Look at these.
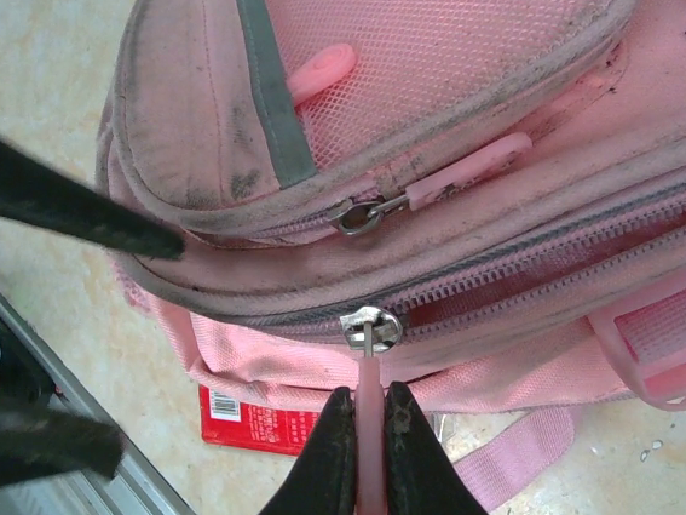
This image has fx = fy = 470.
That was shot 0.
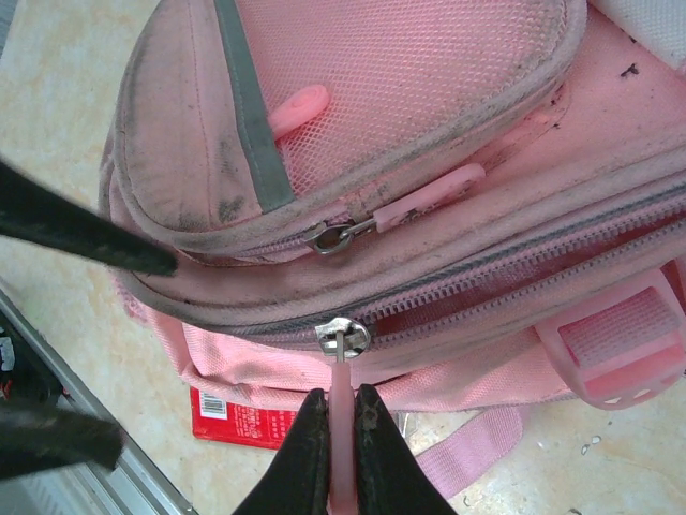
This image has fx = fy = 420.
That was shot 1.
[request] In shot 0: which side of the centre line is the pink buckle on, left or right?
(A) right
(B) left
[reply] A
